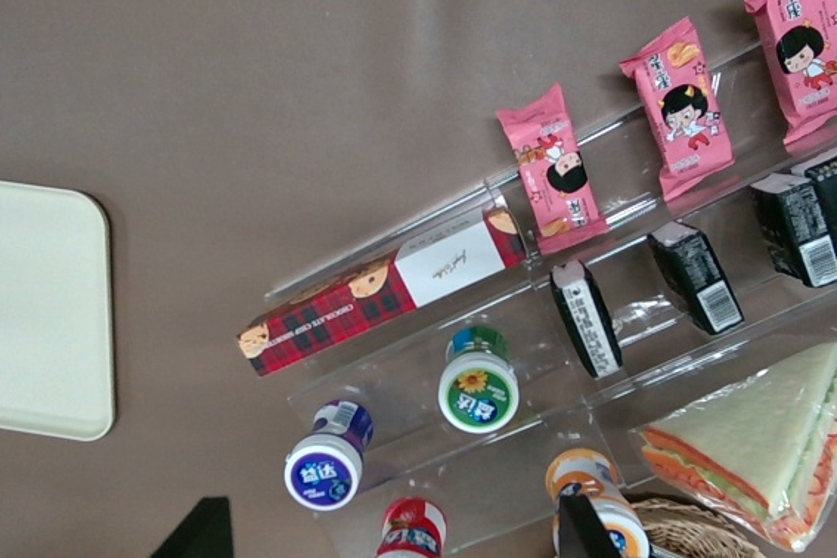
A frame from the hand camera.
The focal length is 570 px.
Depth reading at the sandwich near (760, 439) (centimetres)? 32.8
how far is the sandwich near (760, 439) off the gripper centerline, left or right (centimetres)? Count right as positive. 19.8
